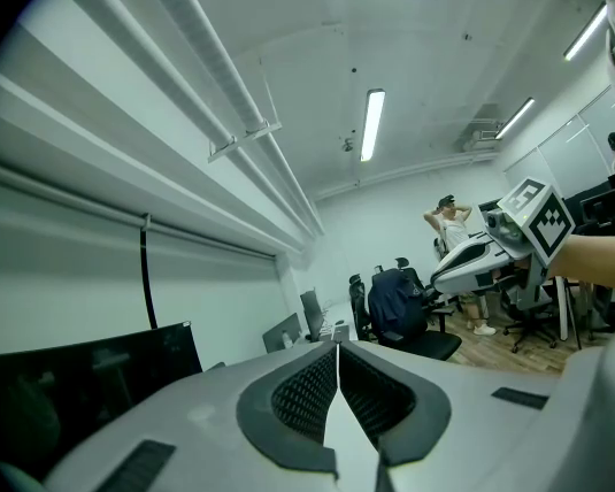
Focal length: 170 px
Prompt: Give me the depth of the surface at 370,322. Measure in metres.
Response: 1.501 m.

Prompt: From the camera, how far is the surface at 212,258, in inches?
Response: 49.8 in.

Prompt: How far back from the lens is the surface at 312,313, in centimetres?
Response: 131.5 cm.

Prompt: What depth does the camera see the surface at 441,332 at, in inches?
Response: 46.3 in.

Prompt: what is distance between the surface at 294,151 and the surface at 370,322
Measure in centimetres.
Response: 269.6 cm.

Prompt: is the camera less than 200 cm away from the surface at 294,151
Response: No.

